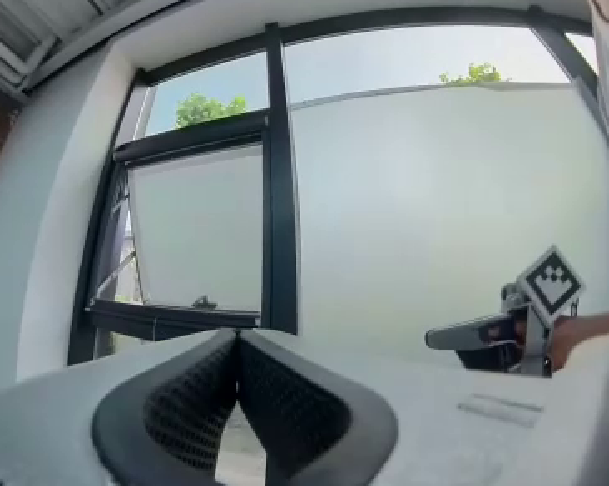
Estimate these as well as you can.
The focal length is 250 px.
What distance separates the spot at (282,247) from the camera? About 79.8 centimetres
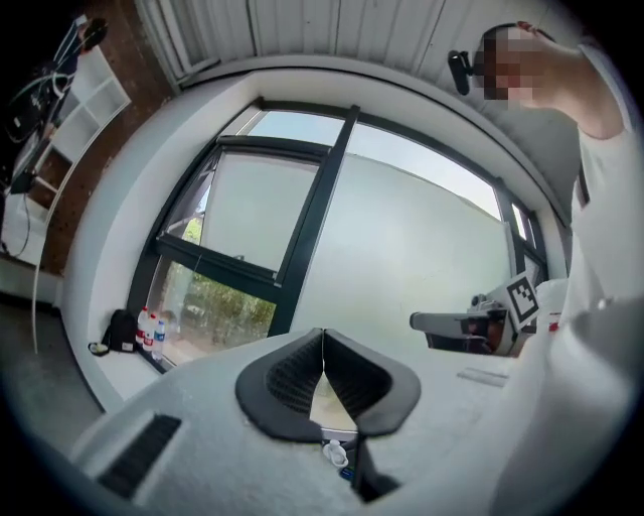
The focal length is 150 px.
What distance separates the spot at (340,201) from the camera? About 82.4 centimetres
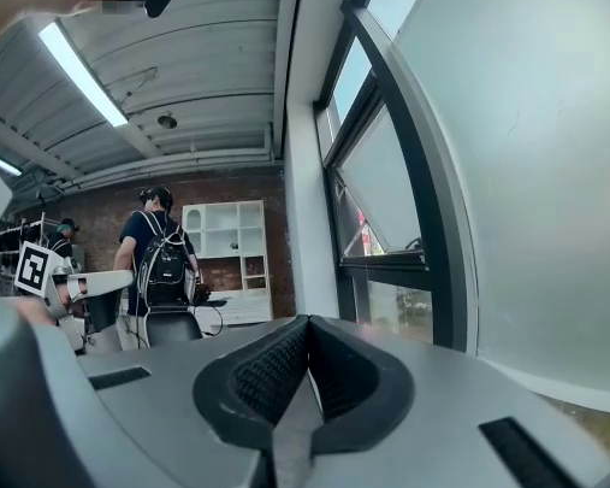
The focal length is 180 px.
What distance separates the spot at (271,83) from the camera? About 145.7 centimetres
